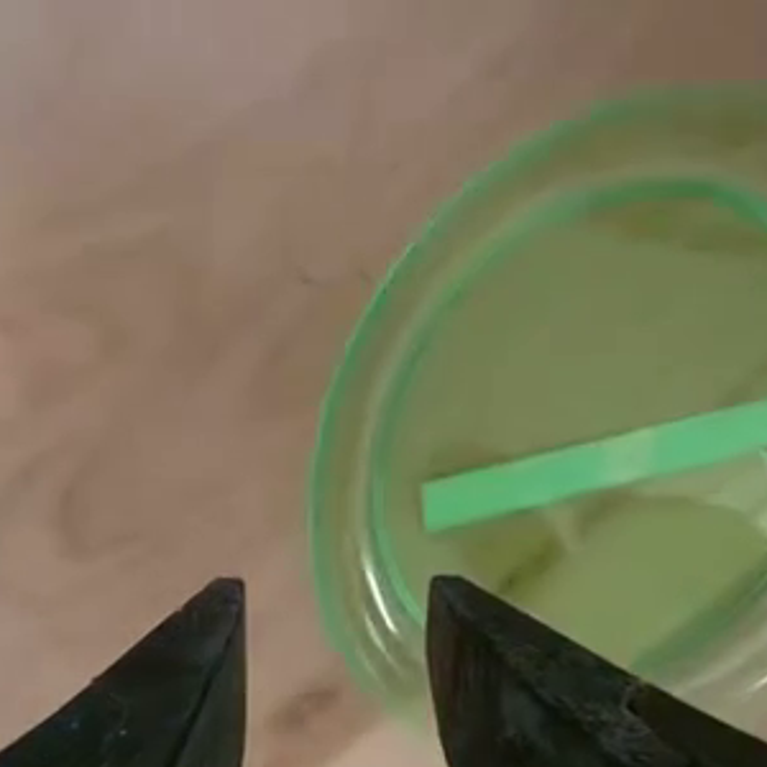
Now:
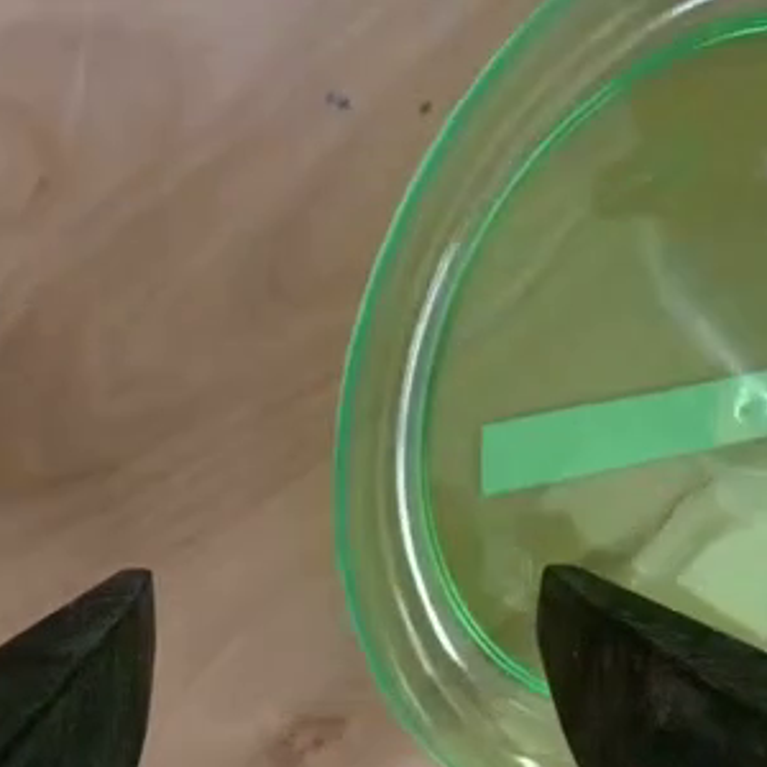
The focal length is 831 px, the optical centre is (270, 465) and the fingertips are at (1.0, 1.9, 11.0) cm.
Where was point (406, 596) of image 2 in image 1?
[369, 610]
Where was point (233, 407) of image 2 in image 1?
[241, 483]
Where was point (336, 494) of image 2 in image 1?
[313, 539]
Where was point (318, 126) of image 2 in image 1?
[290, 296]
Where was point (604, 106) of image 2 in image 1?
[498, 261]
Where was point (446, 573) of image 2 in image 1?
[403, 588]
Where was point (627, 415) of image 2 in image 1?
[531, 470]
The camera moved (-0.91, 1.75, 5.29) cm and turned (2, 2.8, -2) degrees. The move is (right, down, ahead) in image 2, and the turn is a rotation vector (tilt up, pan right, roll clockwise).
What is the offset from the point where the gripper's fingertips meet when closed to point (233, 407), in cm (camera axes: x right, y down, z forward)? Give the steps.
In image 1: (241, 483)
Lens distortion: small
Without the rotation = (241, 483) rotated by (-2, -2.8, 2) degrees = (199, 510)
Shift in y = 510 - 407 = 103 px
Pixels from centre = 510 - 465 = 45 px
Depth = (focal length × move down - pixels from centre × move ahead) / shift = (831 × 1.75 - 45 × 5.29) / 103 = (1454.25 - 238.05) / 103 = 1216.2 / 103 = 11.8 cm
Right of the camera = (x - centre x) × depth / focal length = (233 - 270) × 11.8 / 831 = -0.5 cm
Down from the camera = (y - centre y) × depth / focal length = (407 - 465) × 11.8 / 831 = -0.8 cm
From the fingertips = (right, down, depth) - fingertips = (-0.5, -0.8, 11.8) - (1.0, 1.9, 11.0) = (-1.5, -2.7, 0.8) cm
Between the fingers? no
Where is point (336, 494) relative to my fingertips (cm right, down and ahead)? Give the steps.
In image 1: (313, 539)
Lens distortion: small
Without the rotation = (313, 539) rotated by (-2, -2.8, 2) degrees = (269, 569)
Shift in y = 569 - 494 = 75 px
Pixels from centre = 569 - 465 = 104 px
Depth = (focal length × move down - pixels from centre × move ahead) / shift = (831 × 1.75 - 104 × 5.29) / 75 = (1454.25 - 550.16) / 75 = 904.09 / 75 = 12.1 cm
Right of the camera = (x - centre x) × depth / focal length = (336 - 270) × 12.1 / 831 = 1.0 cm
Down from the camera = (y - centre y) × depth / focal length = (494 - 465) × 12.1 / 831 = 0.4 cm
From the fingertips = (right, down, depth) - fingertips = (1.0, 0.4, 12.1) - (1.0, 1.9, 11.0) = (0.0, -1.5, 1.1) cm
Between the fingers? maybe
